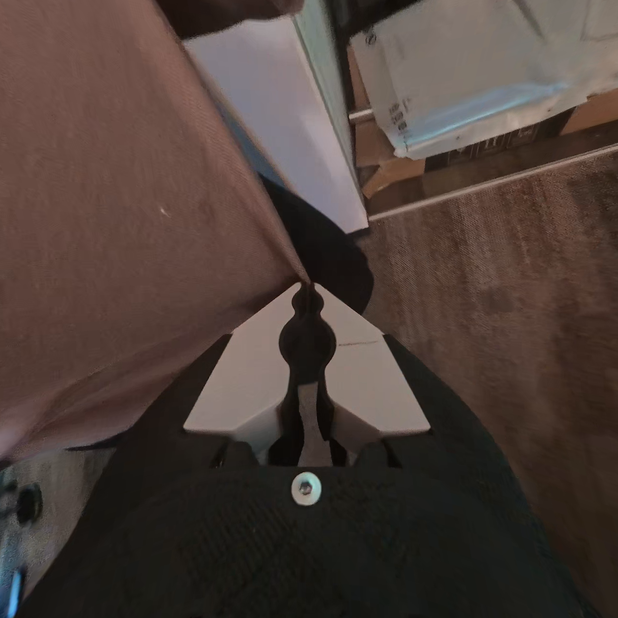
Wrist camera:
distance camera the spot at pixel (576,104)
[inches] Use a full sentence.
Looking through the camera, the spot at pixel (576,104) is about 27.3 inches away.

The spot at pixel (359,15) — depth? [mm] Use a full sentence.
From the lens, the spot at pixel (359,15) is about 1070 millimetres away.

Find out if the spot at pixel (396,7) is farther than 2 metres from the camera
No

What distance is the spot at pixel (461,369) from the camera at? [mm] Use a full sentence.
The estimated depth of the spot at pixel (461,369) from the camera is 892 millimetres.

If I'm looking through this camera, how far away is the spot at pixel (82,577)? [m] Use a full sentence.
Seen from the camera, the spot at pixel (82,577) lies at a depth of 0.041 metres.

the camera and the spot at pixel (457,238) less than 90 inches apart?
Yes

